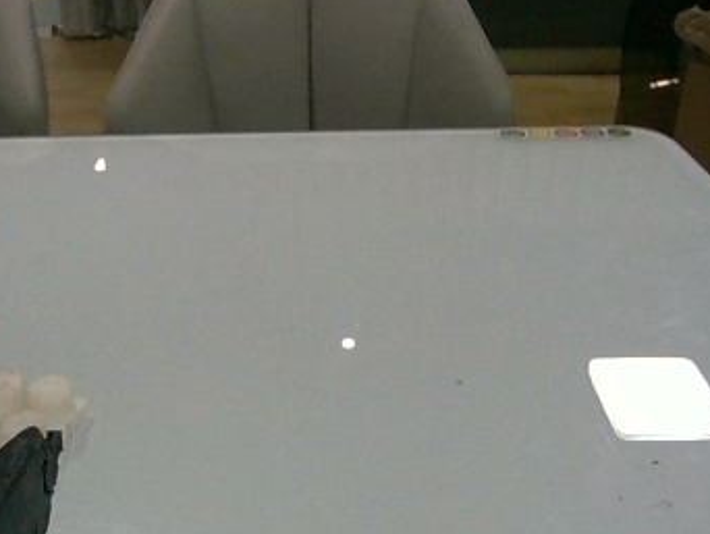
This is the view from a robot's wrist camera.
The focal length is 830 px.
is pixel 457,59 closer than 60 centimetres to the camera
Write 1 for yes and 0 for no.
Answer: 0
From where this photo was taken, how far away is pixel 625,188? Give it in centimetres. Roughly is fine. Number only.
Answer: 80
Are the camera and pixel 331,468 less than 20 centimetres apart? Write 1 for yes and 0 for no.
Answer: 0
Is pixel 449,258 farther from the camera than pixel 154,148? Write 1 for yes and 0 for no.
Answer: 0
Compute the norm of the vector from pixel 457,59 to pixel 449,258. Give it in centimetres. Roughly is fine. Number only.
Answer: 38
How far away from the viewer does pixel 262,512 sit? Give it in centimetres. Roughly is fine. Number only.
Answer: 43
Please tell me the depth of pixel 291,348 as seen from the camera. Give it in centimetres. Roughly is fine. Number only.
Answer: 56
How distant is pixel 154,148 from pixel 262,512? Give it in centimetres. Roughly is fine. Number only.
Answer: 52
